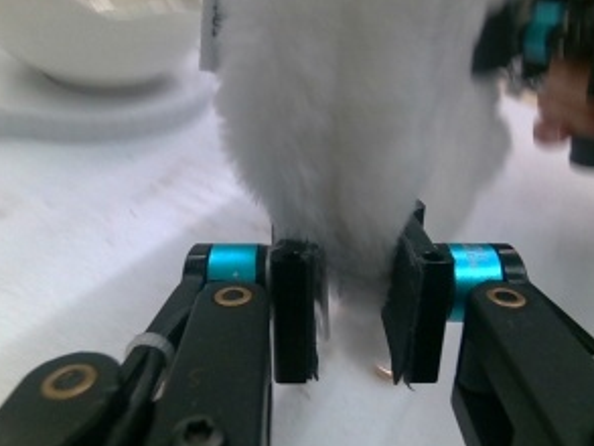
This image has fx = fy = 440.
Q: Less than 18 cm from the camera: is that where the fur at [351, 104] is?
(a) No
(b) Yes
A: b
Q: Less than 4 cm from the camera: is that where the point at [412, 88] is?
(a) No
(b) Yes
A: a
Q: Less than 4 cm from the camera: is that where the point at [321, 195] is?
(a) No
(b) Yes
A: a
